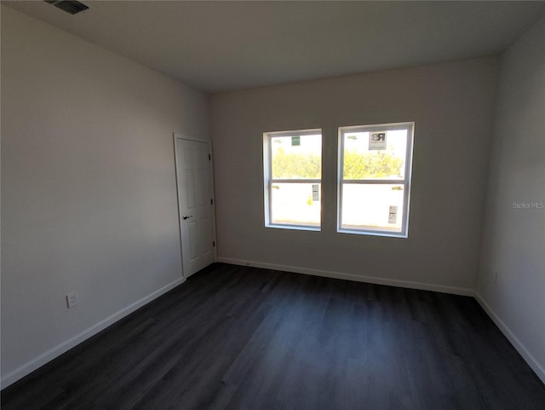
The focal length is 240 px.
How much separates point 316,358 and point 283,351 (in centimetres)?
28

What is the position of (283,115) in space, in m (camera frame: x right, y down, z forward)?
(0.15, -1.28, 3.41)

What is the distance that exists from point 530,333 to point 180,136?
407cm

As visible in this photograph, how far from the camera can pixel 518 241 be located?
6.89 ft

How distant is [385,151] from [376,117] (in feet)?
1.48

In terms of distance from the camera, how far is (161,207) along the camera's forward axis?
3020mm

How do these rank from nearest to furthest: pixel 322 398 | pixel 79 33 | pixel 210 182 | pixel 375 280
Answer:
pixel 322 398
pixel 79 33
pixel 375 280
pixel 210 182

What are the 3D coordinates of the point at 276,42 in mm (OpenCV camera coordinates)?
(36, -1528, 2232)

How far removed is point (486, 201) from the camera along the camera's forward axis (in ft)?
8.80

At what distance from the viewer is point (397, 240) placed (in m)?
3.08

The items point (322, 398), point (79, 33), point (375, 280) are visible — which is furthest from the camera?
point (375, 280)

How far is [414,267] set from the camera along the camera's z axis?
3.05 meters

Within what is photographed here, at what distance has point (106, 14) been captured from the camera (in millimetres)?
1811

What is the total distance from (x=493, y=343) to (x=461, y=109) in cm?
237

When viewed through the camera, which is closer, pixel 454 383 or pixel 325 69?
pixel 454 383

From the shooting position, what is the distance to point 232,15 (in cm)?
185

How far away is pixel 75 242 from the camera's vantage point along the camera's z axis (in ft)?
7.02

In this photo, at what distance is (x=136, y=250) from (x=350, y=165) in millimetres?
2873

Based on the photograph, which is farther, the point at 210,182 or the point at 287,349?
the point at 210,182

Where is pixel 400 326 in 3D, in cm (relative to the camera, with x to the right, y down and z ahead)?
(127, 120, 235)

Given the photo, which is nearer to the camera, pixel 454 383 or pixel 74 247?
pixel 454 383

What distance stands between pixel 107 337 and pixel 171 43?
284cm

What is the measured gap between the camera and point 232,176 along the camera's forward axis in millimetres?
3838
